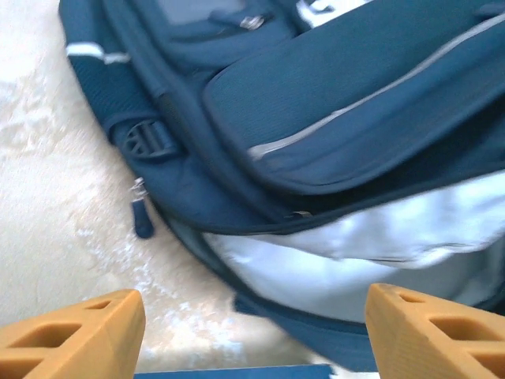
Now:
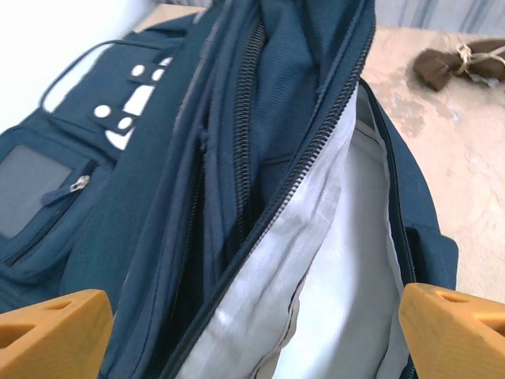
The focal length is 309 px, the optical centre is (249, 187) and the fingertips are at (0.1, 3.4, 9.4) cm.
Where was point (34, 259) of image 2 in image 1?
[194, 50]
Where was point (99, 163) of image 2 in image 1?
[275, 19]
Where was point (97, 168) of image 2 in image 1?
[272, 21]
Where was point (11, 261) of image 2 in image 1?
[175, 39]
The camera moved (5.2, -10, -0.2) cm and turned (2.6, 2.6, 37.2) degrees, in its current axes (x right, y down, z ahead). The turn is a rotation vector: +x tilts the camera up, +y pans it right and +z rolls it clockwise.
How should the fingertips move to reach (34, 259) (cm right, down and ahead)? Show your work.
In image 1: (194, 50)
Lens distortion: small
Without the rotation = (194, 50) rotated by (-2.6, -2.6, -37.2) degrees = (114, 129)
Disparity in y = 129 - 259 = -130 px
Pixels from centre = 129 - 187 = -58 px
Depth = (focal length * move down - pixels from centre * move ahead) / disparity = (309 * (-10) - (-58) * (-0.2)) / (-130) = (-3090 - 11.6) / (-130) = -3101.6 / (-130) = 23.9 cm
Right of the camera ~ -16.9 cm
Down from the camera ~ 5.6 cm
From the fingertips = (right, down, depth) - fingertips = (-16.9, 5.6, 23.9) - (0.1, 3.4, 9.4) = (-17.0, 2.2, 14.5) cm
Between the fingers? no
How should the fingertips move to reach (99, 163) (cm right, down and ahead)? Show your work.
In image 1: (275, 19)
Lens distortion: small
Without the rotation = (275, 19) rotated by (-2.6, -2.6, -37.2) degrees = (161, 57)
Disparity in y = 57 - 163 = -106 px
Pixels from centre = 57 - 187 = -130 px
Depth = (focal length * move down - pixels from centre * move ahead) / disparity = (309 * (-10) - (-130) * (-0.2)) / (-106) = (-3090 - 26) / (-106) = -3116 / (-106) = 29.4 cm
Right of the camera = (x - centre x) * depth / focal length = (99 - 249) * 29.4 / 309 = -14.3 cm
Down from the camera = (y - centre y) * depth / focal length = (163 - 187) * 29.4 / 309 = -2.3 cm
From the fingertips = (right, down, depth) - fingertips = (-14.3, -2.3, 29.4) - (0.1, 3.4, 9.4) = (-14.4, -5.7, 20.0) cm
Between the fingers? no
